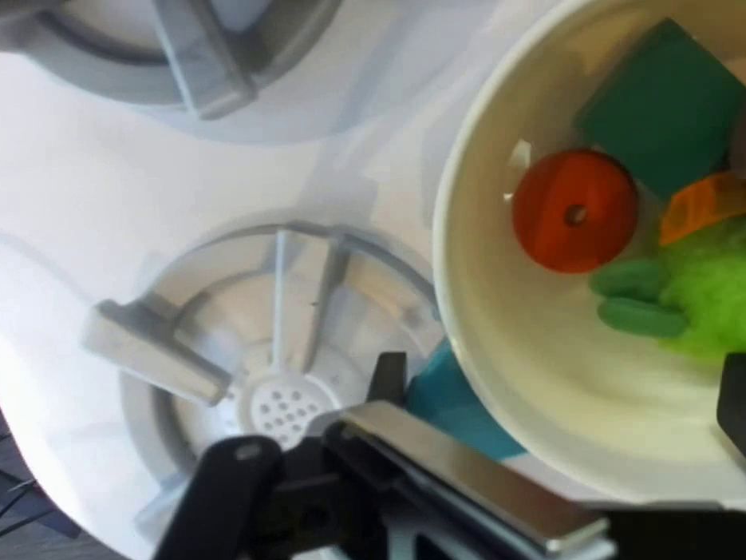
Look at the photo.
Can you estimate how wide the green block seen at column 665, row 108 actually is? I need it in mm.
About 36 mm
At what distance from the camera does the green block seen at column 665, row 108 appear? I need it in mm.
About 149 mm
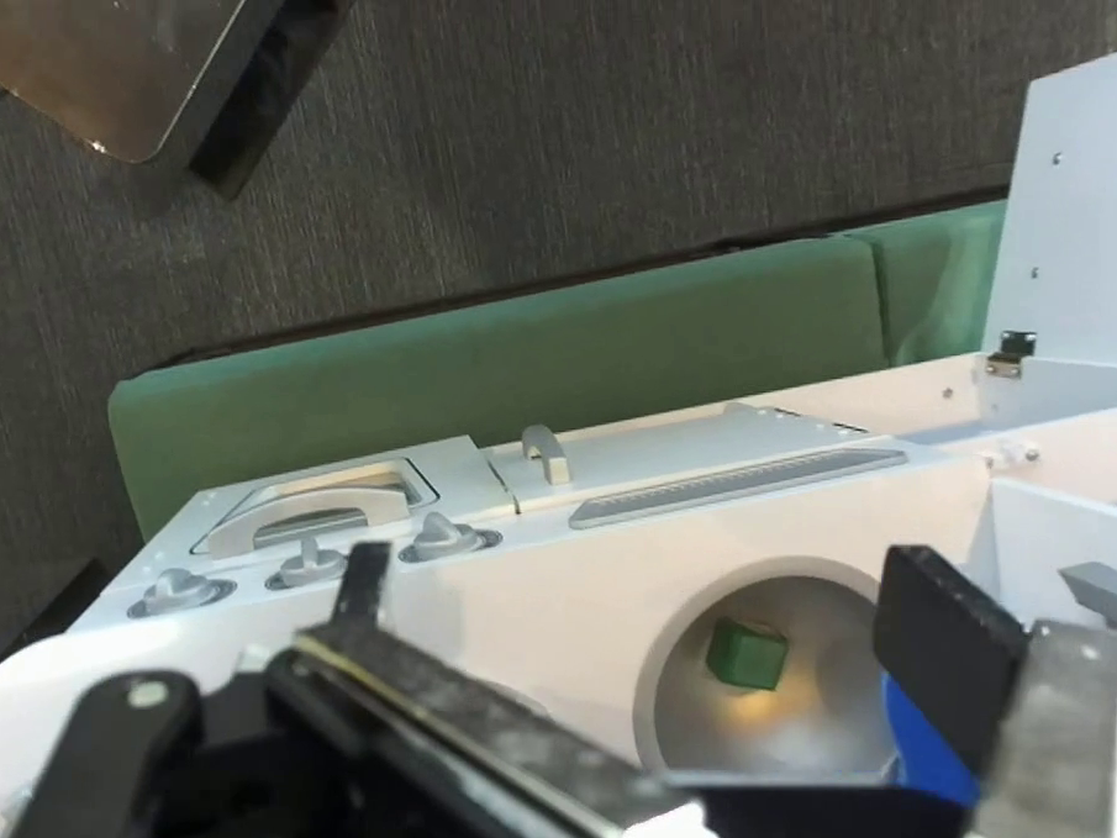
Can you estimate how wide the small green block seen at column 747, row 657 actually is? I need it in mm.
About 43 mm
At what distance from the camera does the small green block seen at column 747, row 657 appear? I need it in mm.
About 480 mm
